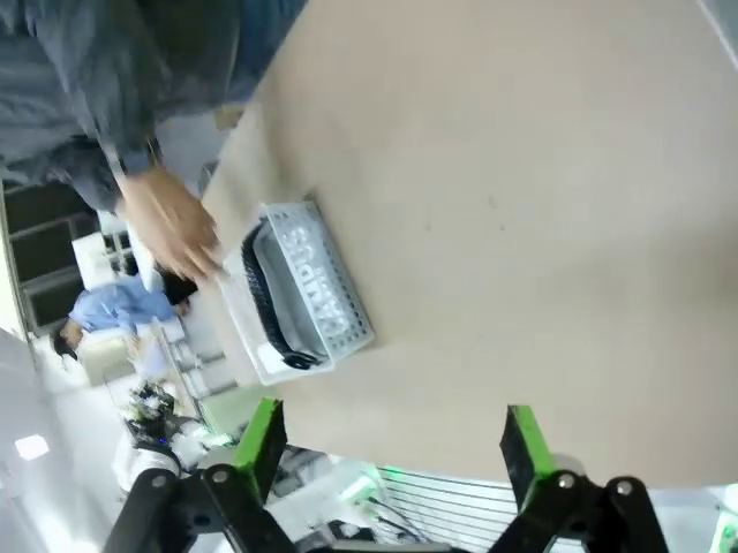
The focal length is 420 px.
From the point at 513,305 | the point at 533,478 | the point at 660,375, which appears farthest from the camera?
the point at 513,305

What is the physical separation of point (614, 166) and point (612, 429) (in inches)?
7.72

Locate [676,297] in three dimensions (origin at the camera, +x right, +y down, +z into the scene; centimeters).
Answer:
(19.4, 0.5, 21.0)

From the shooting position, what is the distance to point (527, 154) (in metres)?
0.264

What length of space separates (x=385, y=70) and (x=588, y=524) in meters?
0.353

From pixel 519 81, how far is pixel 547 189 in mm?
76

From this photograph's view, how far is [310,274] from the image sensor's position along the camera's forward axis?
1.503 feet

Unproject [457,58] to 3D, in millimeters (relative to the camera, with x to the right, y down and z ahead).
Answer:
(70, -171, 273)

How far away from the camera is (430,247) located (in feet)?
1.215

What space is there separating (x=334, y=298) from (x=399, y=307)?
7.7 centimetres

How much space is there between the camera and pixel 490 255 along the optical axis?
1.052 ft

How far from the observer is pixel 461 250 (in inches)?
13.52

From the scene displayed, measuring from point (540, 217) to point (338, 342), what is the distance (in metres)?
0.261

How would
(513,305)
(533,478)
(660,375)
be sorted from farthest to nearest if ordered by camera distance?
(513,305), (660,375), (533,478)

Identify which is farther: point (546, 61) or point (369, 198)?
point (369, 198)

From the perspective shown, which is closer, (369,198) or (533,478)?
(533,478)

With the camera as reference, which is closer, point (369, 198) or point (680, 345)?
point (680, 345)

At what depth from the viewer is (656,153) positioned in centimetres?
19.1

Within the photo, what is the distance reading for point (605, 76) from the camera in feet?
0.647

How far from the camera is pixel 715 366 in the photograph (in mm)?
195

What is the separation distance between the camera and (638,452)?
0.844 ft

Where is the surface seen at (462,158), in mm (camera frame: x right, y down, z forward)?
(77, -101, 307)

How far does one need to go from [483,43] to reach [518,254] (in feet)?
0.515
